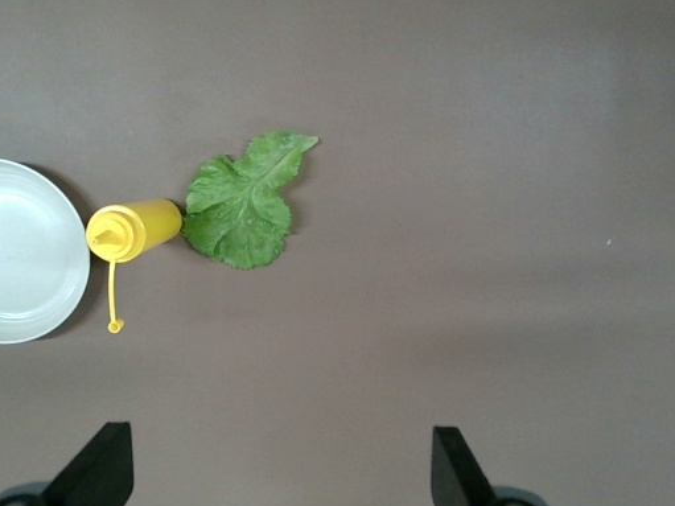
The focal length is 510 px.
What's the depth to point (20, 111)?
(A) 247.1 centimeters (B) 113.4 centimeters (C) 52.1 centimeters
(C)
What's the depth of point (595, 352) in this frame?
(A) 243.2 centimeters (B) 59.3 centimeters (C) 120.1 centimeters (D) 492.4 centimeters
(B)
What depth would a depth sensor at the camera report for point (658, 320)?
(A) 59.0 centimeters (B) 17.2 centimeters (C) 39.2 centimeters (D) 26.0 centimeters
(A)
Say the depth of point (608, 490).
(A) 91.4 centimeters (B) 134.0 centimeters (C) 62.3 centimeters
(C)
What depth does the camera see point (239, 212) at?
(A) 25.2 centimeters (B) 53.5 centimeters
(B)
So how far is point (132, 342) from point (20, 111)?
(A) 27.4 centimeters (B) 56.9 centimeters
(A)
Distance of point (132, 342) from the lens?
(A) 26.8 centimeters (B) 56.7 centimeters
(B)
